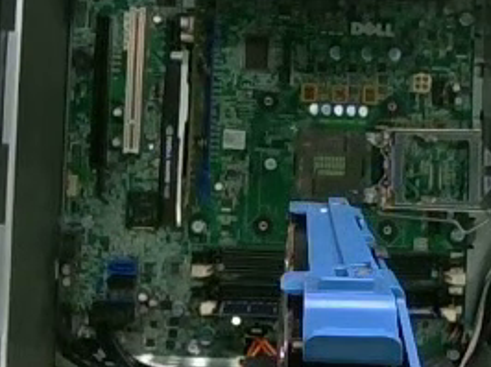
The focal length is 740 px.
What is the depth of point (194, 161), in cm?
41.3
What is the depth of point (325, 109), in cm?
43.9
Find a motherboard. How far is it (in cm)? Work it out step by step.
Location: (231, 100)
Edge pixels: (67, 147), (484, 167)
Apparent size = √((484 − 67)² + (167 − 147)²) = 417 px
True size ≈ 25.0 cm
Distance = focal length × true size / apparent size = 740 × 25.0 / 417 = 44.4 cm
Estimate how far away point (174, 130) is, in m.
0.37
